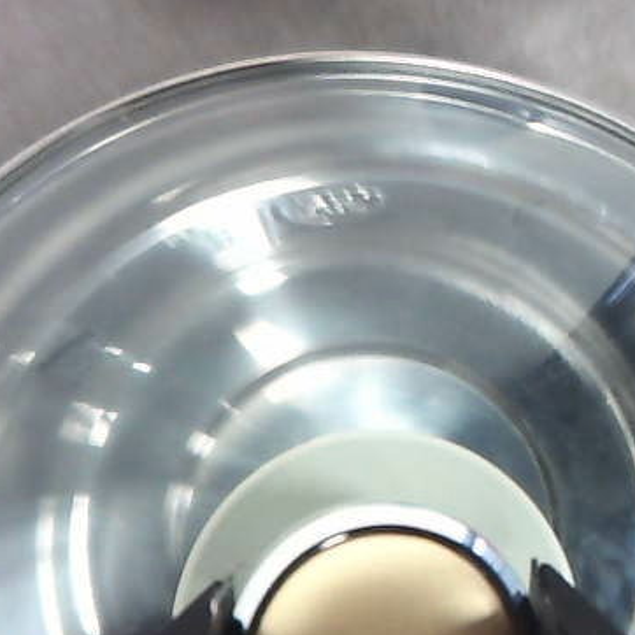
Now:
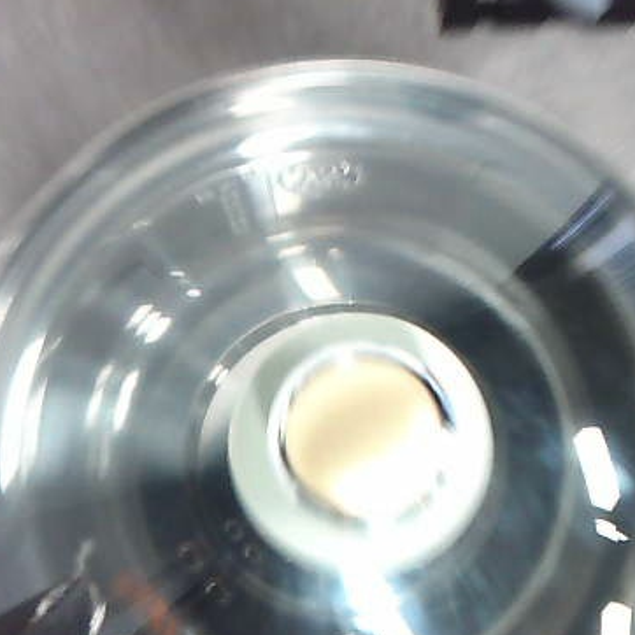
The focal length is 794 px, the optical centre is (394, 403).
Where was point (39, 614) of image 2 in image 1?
on the gripper
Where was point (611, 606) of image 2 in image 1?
out of view
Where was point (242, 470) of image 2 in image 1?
out of view
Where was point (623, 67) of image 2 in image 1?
out of view
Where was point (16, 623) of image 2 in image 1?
on the gripper
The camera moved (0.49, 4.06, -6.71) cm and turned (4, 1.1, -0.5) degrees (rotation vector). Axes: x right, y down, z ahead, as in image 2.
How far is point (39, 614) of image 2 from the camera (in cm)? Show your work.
Match in image 1: it moves with the camera, so can't triangulate
Estimated depth ≈ 9.5 cm
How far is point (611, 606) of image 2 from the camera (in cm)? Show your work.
Match in image 1: out of view, so can't triangulate
Estimated depth ≈ 26.6 cm
